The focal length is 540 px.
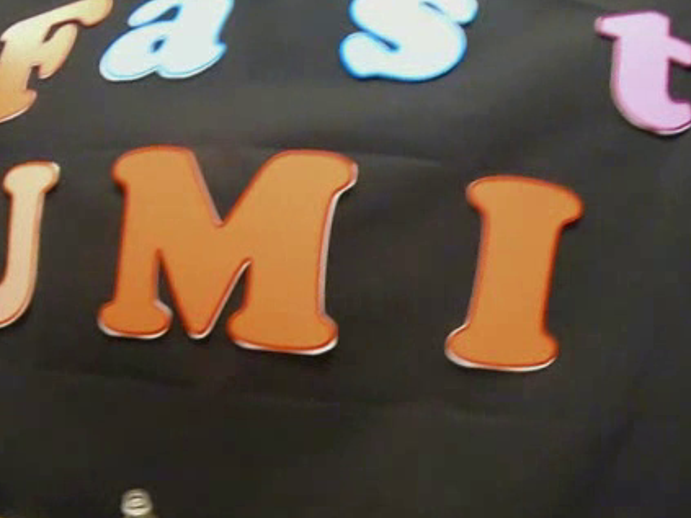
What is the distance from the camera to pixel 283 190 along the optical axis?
0.725 meters

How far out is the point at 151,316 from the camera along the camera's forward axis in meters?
0.728

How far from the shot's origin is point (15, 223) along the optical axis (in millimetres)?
726

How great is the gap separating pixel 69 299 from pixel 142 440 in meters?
0.271

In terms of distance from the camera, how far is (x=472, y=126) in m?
0.725

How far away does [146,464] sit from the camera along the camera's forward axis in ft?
2.419

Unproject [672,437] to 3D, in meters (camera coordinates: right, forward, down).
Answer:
(0.552, 0.713, 0.323)

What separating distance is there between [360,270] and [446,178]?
7.50 inches

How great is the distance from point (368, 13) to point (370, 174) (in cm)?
28.9

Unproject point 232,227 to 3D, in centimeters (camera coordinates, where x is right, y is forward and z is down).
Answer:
(-15.7, 72.5, -5.3)

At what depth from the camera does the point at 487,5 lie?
72.4 cm

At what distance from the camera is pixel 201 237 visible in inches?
28.51

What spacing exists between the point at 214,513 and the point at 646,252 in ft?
2.768

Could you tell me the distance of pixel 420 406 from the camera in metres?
0.741

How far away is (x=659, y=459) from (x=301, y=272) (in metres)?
0.692

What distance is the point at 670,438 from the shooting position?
71.3 cm

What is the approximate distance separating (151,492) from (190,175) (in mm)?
556

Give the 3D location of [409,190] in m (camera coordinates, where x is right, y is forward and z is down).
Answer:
(0.086, 0.729, -0.111)
